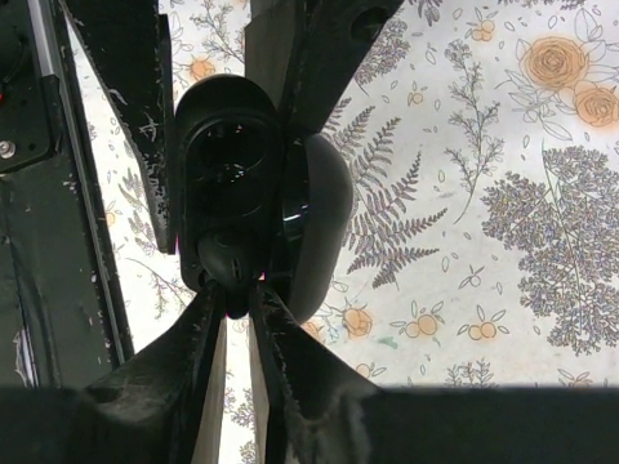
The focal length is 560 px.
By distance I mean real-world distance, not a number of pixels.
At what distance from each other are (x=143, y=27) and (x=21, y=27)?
41.8 cm

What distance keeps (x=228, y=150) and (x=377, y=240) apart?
0.269 m

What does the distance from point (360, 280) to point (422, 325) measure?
0.048 m

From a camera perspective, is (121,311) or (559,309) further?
(121,311)

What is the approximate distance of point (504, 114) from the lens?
39.4 centimetres

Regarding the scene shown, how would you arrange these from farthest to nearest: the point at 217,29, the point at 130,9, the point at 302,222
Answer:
the point at 217,29 → the point at 302,222 → the point at 130,9

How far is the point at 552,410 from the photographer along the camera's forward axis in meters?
0.035

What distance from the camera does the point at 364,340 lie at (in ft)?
1.220

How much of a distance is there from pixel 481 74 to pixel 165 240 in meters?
0.314

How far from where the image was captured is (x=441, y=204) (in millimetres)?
386

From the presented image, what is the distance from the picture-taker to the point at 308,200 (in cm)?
11.9

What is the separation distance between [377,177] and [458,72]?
9.4 centimetres

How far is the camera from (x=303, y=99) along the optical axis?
12.7cm

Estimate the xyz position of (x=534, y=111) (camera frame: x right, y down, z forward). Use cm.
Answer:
(14.9, -8.1, 39.3)

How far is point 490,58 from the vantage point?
40.3 cm

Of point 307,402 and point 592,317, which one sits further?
point 592,317

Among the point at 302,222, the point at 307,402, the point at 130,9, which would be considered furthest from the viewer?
the point at 302,222

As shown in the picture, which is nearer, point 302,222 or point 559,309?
point 302,222

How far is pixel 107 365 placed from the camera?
0.381m

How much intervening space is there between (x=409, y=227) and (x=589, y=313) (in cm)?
11.9

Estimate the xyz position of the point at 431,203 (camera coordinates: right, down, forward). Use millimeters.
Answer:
(80, -20, 386)

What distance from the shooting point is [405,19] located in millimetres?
415

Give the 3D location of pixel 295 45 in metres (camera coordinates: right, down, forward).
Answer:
(-0.003, -0.039, 0.116)
